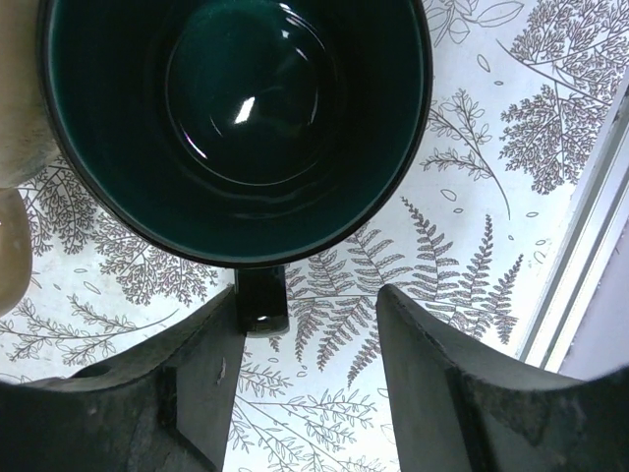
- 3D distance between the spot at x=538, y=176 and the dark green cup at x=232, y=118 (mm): 144
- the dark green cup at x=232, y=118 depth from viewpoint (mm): 168
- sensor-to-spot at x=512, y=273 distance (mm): 214
